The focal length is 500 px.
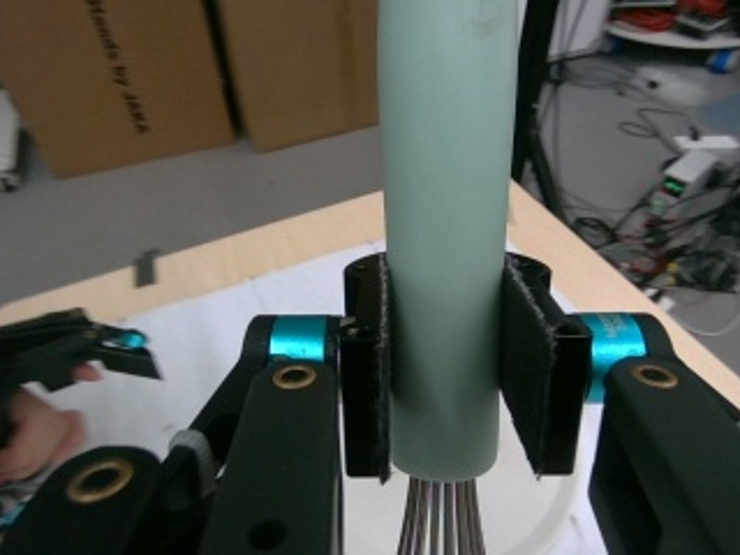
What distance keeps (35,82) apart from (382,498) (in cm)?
183.4

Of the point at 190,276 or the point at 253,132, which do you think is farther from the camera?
the point at 253,132

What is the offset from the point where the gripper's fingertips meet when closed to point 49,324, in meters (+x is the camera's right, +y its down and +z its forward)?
(-0.212, 0.023, 0.207)

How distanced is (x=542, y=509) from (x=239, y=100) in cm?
180.6

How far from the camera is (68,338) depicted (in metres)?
0.313

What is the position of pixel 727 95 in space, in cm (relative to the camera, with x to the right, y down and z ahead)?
(161.0, -81.9, 217.8)

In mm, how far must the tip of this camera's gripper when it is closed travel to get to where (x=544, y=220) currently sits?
512

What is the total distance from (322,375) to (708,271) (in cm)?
162.2

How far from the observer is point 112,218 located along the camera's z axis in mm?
1711

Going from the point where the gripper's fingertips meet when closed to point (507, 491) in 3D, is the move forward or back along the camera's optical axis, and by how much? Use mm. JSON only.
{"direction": "forward", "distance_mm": 221}

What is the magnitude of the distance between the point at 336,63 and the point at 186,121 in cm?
59.3

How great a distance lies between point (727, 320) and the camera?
1287 millimetres

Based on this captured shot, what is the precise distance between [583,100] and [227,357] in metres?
2.231

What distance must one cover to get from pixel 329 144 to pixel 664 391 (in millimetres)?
2002

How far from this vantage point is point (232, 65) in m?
1.733

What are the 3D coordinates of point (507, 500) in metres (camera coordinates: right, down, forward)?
(0.091, 0.148, 0.329)

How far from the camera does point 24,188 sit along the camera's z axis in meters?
1.854

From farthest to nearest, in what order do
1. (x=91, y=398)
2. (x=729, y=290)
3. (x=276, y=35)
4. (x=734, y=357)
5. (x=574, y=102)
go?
(x=574, y=102) > (x=276, y=35) > (x=729, y=290) > (x=734, y=357) > (x=91, y=398)

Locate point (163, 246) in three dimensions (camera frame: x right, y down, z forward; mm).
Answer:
(-645, -98, 1598)

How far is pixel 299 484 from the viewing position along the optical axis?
51 mm

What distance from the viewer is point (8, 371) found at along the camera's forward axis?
0.976 ft

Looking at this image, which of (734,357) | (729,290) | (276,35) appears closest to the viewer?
(734,357)

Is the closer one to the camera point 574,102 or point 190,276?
point 190,276

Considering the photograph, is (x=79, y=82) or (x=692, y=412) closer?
(x=692, y=412)

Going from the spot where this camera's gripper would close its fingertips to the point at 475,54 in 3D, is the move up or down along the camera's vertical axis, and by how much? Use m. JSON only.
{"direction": "up", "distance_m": 0.042}

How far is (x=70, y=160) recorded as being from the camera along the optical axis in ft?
5.983

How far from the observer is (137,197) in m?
1.782
